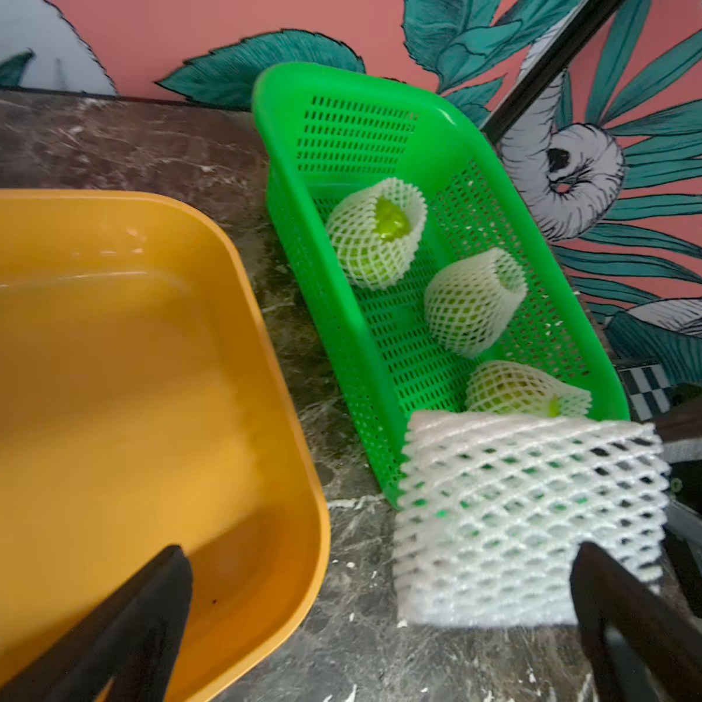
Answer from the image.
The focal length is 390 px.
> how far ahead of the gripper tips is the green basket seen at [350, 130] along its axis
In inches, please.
14.1in
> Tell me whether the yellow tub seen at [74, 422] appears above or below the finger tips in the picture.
above
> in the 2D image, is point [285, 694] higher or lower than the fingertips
lower
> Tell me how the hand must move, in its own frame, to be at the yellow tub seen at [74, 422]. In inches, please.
left by 6.9in, then down by 2.1in, then forward by 4.7in
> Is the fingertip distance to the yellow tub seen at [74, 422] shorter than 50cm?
yes
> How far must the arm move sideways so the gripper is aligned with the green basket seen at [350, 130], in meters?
left by 0.025m
